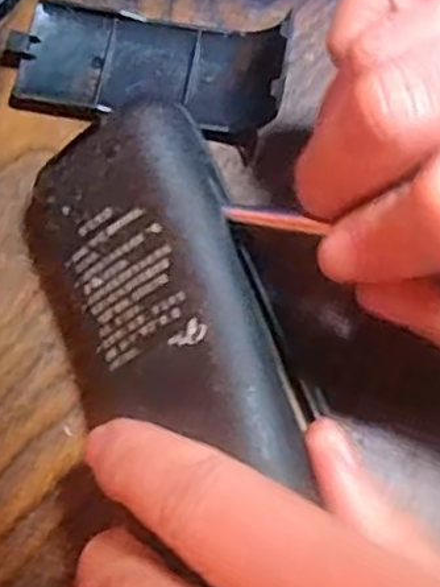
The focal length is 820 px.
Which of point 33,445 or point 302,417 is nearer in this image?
point 302,417

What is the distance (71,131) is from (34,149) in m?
0.011

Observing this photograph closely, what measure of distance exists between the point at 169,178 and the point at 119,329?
3.3 centimetres

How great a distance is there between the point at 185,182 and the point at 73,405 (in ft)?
0.198

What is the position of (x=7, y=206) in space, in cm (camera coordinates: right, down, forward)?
(-5.3, -2.2, 20.6)

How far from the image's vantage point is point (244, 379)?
0.519 ft

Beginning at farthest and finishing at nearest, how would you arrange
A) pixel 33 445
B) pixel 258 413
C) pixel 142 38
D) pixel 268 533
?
pixel 142 38, pixel 33 445, pixel 258 413, pixel 268 533

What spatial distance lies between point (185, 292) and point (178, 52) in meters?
0.083

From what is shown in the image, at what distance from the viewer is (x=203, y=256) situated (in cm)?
16.7

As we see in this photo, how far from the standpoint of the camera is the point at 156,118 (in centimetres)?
17.6

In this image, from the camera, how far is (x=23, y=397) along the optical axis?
0.195m

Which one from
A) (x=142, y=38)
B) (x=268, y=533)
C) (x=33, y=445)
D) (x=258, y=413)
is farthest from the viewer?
(x=142, y=38)

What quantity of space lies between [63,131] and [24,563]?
10.3cm

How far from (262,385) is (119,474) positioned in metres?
0.031

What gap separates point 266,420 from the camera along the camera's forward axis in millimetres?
155

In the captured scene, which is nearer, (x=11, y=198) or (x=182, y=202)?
(x=182, y=202)

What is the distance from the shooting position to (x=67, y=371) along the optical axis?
19.7 cm

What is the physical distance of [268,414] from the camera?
156mm

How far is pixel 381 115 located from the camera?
0.132 metres

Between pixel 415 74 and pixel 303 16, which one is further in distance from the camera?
pixel 303 16

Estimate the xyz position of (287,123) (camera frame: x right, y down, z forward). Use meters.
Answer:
(0.018, -0.045, 0.216)

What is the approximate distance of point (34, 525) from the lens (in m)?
0.188

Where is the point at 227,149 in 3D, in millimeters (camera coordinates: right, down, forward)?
(2, -38, 213)
